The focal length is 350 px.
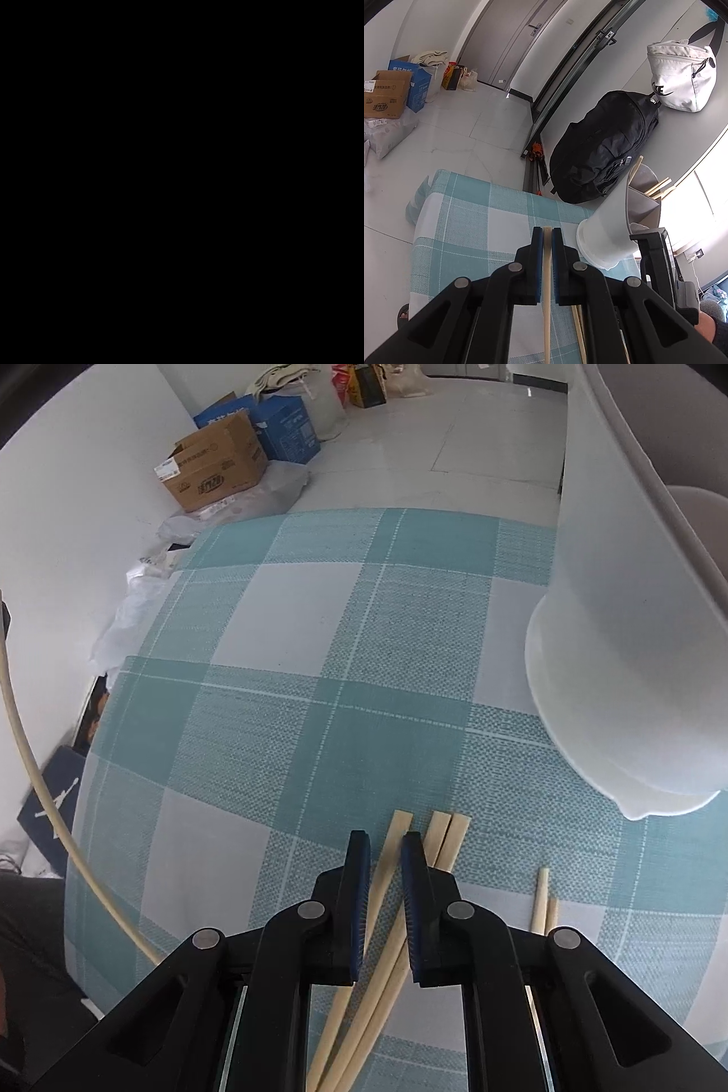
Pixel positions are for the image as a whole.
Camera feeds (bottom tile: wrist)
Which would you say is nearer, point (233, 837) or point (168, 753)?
point (233, 837)

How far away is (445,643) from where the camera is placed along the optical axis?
0.149 meters

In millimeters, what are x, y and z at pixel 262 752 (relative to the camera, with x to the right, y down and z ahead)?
(-46, 11, 153)

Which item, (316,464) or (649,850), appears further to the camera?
(316,464)

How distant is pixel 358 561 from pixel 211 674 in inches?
3.99

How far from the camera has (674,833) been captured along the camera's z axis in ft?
0.314

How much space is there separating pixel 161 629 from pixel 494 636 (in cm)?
20.6

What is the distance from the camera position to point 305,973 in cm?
5.8

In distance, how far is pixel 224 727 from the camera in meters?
0.162

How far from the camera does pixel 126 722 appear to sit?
0.599 feet

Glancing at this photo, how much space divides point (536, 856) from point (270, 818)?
0.110 meters

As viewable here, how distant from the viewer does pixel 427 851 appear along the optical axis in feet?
0.398

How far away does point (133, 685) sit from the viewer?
7.52 inches

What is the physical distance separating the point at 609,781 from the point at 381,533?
0.174m

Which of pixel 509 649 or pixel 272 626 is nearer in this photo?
pixel 509 649

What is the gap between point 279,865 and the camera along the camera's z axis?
5.28 inches

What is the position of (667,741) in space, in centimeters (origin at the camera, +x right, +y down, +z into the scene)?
(7.2, 0.2, 5.9)
